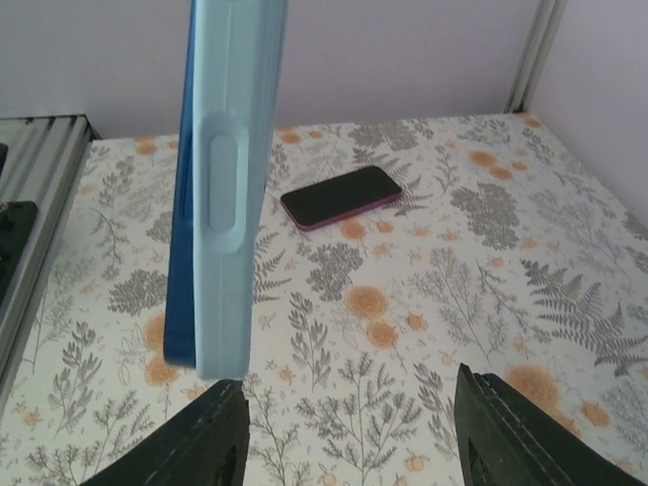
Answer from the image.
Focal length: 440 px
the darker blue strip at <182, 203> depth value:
0.09 meters.
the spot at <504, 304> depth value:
0.44 meters.
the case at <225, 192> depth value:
0.08 meters.
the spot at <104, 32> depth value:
0.61 meters.
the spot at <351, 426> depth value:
0.35 meters.
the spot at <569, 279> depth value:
0.47 meters.
